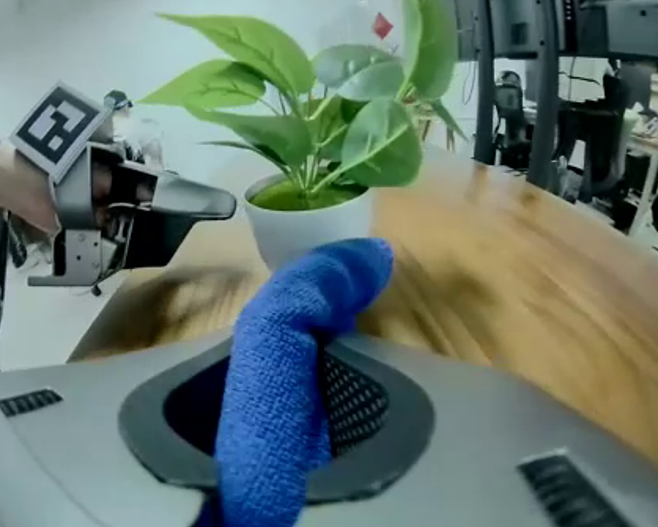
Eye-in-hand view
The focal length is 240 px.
Input: distance camera the surface at (x=304, y=323)
Give it in m. A rough figure will do. Digits only.
Output: 0.07
Input: which one is more distant the surface at (x=367, y=43) or the surface at (x=318, y=283)
Output: surface at (x=367, y=43)
Input: Locate the blue cloth and estimate the distance from the camera (m). If something is missing from the image, reply missing.
Output: (x=280, y=416), 0.06 meters
